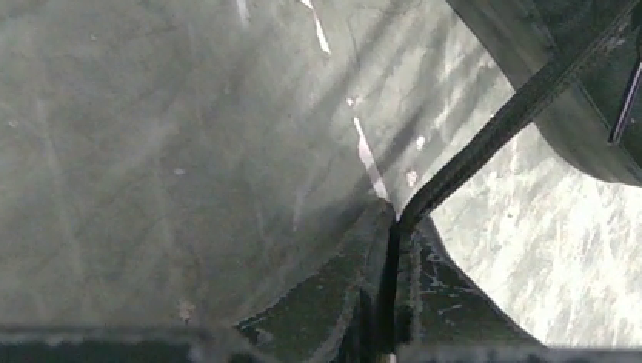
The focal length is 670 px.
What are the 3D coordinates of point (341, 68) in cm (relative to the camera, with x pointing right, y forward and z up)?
(0.4, 13.4, 2.3)

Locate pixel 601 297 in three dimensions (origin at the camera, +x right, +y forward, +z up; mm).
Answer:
(108, 245, -45)

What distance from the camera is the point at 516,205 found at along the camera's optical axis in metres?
0.189

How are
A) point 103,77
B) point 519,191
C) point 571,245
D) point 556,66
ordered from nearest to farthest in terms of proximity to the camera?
point 103,77 → point 556,66 → point 519,191 → point 571,245

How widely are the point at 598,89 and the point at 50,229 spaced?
0.114 metres

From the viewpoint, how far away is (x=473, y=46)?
0.156 metres

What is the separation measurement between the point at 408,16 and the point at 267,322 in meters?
0.080

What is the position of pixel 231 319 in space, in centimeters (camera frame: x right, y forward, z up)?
(-1.7, 13.6, -2.7)

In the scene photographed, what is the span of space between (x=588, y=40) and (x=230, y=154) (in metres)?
0.073

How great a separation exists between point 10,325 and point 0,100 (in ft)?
0.114

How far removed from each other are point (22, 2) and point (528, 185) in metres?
0.140

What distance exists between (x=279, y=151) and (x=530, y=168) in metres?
0.090

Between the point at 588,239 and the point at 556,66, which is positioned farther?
the point at 588,239

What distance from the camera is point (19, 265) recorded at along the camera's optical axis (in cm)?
10.8

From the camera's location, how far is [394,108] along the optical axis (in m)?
0.146

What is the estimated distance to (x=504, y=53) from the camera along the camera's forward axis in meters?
0.149

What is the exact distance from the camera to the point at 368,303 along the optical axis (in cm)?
9.3

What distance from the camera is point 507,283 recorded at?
0.198m

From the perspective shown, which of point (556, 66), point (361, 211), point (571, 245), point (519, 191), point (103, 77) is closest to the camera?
point (103, 77)

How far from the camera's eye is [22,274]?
0.357 ft

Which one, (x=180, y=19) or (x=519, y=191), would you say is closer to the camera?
(x=180, y=19)

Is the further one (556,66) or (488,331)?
(556,66)

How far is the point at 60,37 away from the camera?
0.331ft
